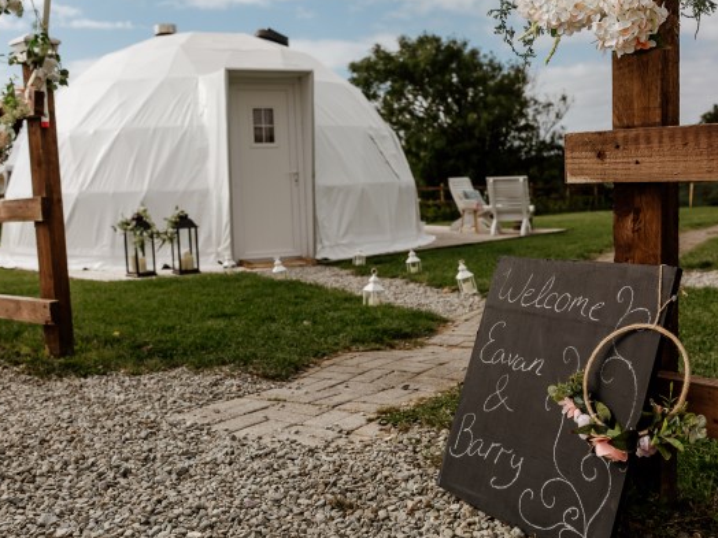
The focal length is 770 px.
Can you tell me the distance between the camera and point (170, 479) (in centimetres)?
319

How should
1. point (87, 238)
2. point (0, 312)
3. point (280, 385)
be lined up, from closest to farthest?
point (280, 385) → point (0, 312) → point (87, 238)

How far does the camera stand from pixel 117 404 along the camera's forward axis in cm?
438

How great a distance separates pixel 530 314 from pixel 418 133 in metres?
29.6

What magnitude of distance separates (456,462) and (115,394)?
2523 millimetres

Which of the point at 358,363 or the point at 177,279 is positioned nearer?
the point at 358,363

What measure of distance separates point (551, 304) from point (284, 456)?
54.0 inches

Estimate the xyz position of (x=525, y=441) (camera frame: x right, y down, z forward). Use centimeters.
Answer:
(56, 58, 261)

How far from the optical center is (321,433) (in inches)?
144

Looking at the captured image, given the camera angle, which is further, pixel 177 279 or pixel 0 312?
pixel 177 279

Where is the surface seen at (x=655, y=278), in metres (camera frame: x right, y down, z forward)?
(0.90, 0.03, 2.35)

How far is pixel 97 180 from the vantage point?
12.1 m

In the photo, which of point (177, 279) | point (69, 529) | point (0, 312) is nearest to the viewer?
point (69, 529)

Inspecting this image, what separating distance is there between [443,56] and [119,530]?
3119 cm

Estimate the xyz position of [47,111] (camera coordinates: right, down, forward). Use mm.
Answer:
(-2146, -1085, 5372)

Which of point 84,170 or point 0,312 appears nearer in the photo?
point 0,312

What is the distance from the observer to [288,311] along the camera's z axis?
7.04m

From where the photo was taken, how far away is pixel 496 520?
2617mm

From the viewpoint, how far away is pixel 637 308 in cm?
237

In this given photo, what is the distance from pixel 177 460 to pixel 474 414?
1375 mm

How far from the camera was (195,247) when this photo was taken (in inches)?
450

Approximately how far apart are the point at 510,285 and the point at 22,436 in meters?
2.57

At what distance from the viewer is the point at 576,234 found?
1424 centimetres
